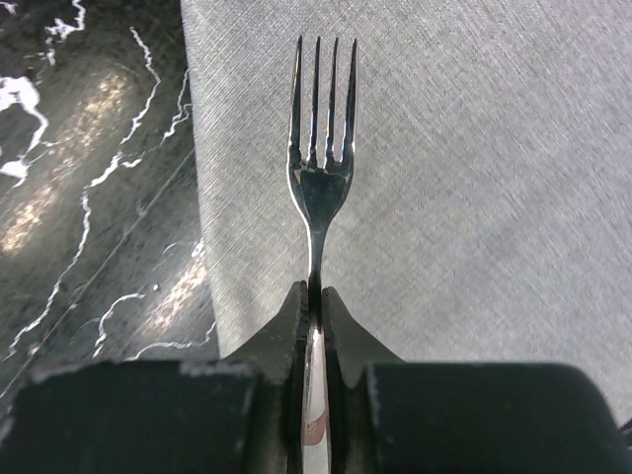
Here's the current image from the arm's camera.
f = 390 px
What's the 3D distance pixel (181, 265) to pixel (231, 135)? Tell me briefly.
The estimated distance from pixel (231, 135) to pixel (181, 265) is 6.3 cm.
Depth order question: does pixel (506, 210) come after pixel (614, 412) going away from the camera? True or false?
false
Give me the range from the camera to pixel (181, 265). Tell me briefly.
Pixel (181, 265) is at a depth of 17.4 cm.
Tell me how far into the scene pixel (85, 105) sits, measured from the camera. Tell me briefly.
The camera's distance to pixel (85, 105) comes out to 15.1 cm.
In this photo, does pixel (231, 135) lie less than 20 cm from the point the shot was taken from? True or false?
true
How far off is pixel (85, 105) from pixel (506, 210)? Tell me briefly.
As the crow flies, pixel (506, 210) to pixel (85, 105) is 18.8 cm.
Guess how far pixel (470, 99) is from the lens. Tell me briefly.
Pixel (470, 99) sits 16.6 cm from the camera.
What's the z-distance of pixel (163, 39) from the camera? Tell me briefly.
The scene depth at pixel (163, 39) is 14.8 cm.
